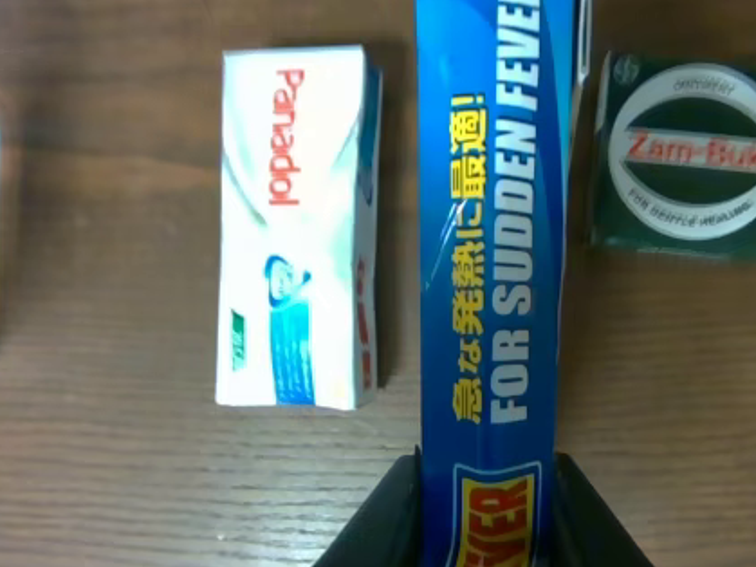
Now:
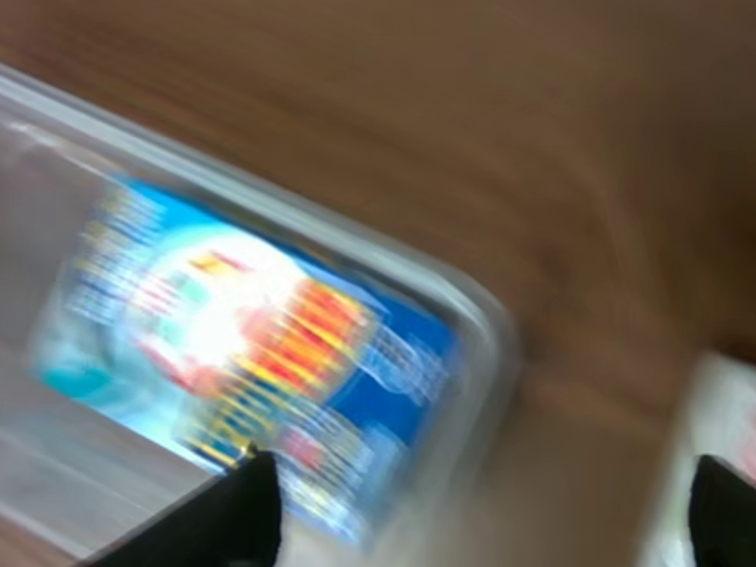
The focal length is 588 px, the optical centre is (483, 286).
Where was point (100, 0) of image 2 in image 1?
out of view
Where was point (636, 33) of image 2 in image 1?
out of view
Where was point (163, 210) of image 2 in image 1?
out of view
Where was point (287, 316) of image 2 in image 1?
out of view
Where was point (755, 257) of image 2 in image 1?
out of view
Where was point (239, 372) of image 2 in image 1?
out of view
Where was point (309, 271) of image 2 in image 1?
out of view
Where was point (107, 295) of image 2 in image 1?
out of view
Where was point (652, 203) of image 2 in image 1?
out of view
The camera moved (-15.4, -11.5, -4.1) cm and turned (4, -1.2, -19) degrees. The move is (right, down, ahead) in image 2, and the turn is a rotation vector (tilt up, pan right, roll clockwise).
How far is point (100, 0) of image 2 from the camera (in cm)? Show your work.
Same point in image 1: out of view, so can't triangulate
Estimated depth ≈ 31.8 cm
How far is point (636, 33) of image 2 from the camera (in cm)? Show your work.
Same point in image 1: out of view, so can't triangulate
Estimated depth ≈ 29.5 cm
